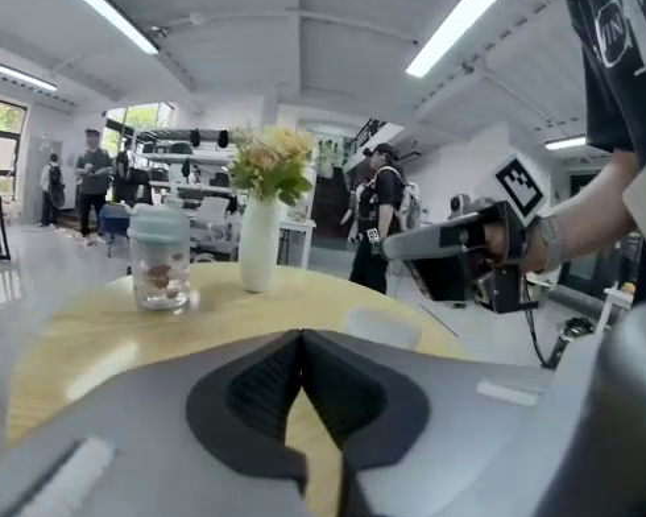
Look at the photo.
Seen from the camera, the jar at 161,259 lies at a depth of 0.225 m.
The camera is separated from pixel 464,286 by 0.204 m.
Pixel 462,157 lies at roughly 3.325 m from the camera.
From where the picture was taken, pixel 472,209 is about 0.181 m away.
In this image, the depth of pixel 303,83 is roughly 2.462 m.
